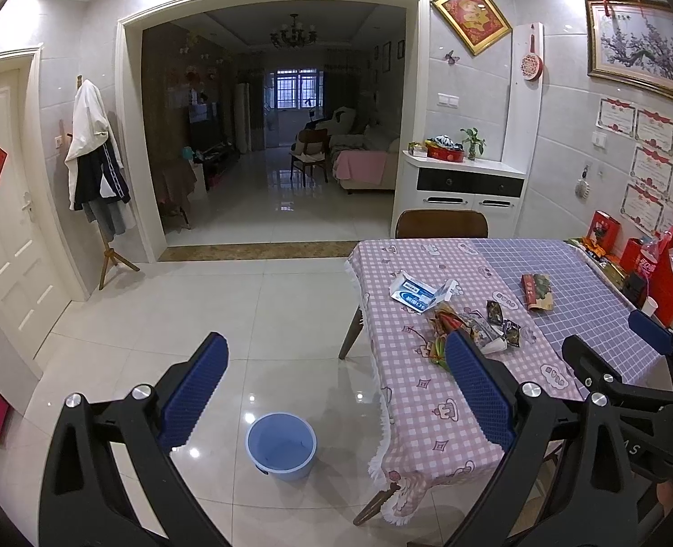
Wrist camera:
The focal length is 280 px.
Are the camera and the spot at pixel (200, 268) separated by more than 3.9 feet?
yes
How far is the spot at pixel (488, 204) from me, looking through this camera?
5.6 feet
Please report the distance between the lens and the spot at pixel (223, 140).
15.6 feet
Out of the spot at pixel (232, 81) and the spot at pixel (322, 300), which one is the farther away?
the spot at pixel (232, 81)
I want to know how far the spot at pixel (231, 223) is from the camera.
9.1 feet
does the camera sit more than 10 feet from the spot at pixel (126, 267)
no
Calculate the distance from the spot at pixel (232, 81) to the spot at pixel (126, 267).
16.6 feet
